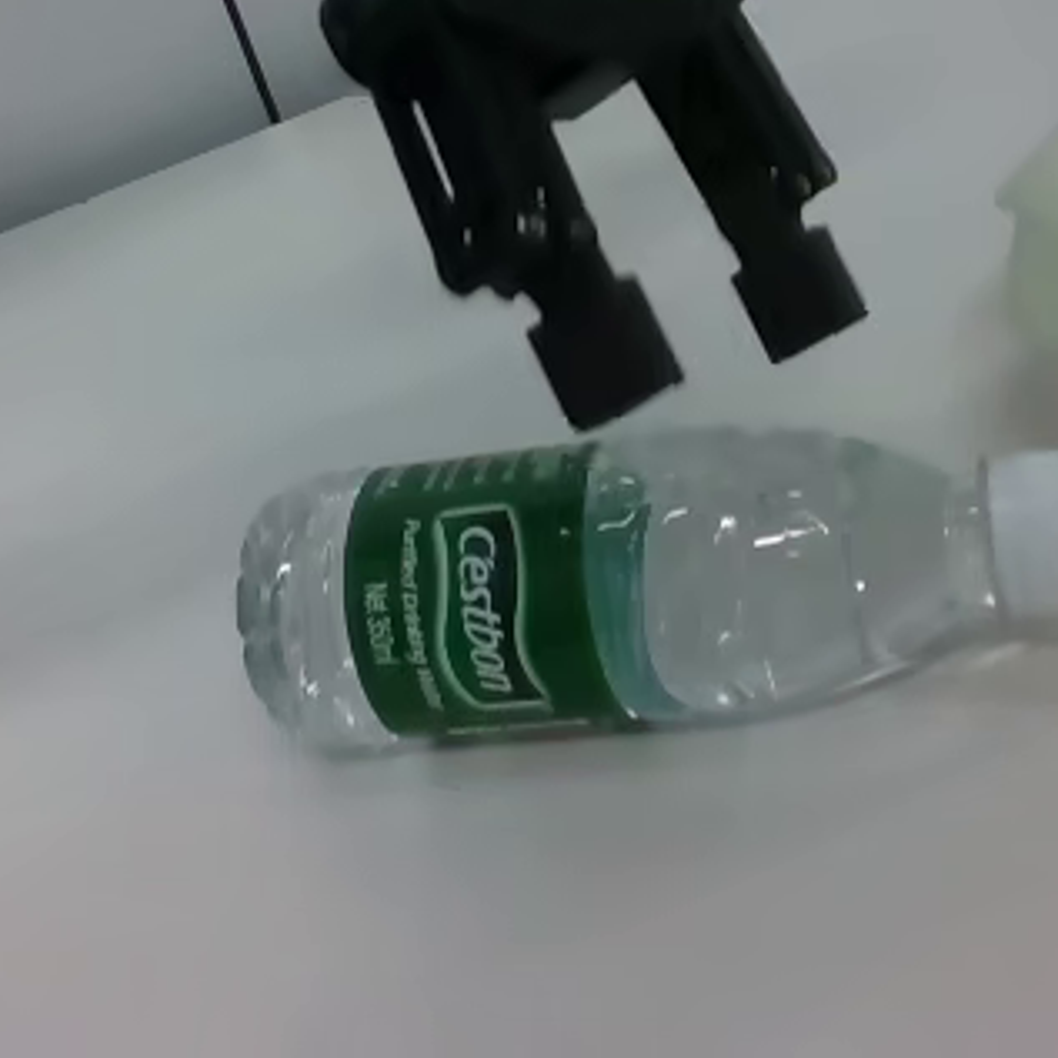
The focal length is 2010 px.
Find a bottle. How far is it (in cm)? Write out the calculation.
Location: (645, 579)
Endpoints: (651, 430), (678, 726)
Span in pixels = sqrt((678 - 651)^2 + (726 - 430)^2) = 297 px
True span: about 6.1 cm
Distance from the camera = focal length * true span / span in pixels = 2010 * 6.1 / 297 = 41.3 cm
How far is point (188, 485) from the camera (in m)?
0.598
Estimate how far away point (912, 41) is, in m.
0.747
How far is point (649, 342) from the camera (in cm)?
34.3
